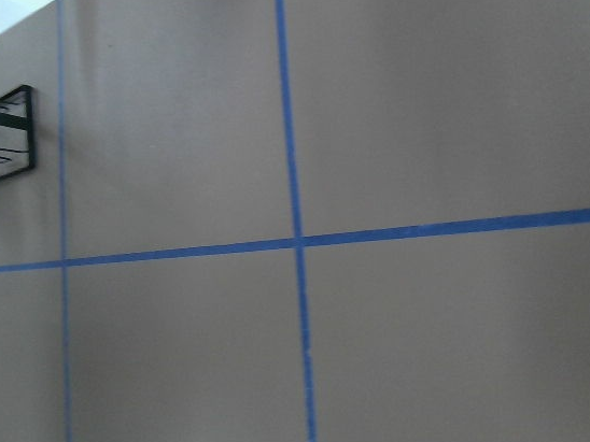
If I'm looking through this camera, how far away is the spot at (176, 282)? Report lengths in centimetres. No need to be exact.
about 53 cm
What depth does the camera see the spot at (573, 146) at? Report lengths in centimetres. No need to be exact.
about 35 cm
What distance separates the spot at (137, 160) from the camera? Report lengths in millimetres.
about 575 mm
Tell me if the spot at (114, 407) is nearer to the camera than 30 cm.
no
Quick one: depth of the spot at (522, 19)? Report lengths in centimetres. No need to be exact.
about 37 cm
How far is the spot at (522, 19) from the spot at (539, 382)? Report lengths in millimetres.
about 261 mm
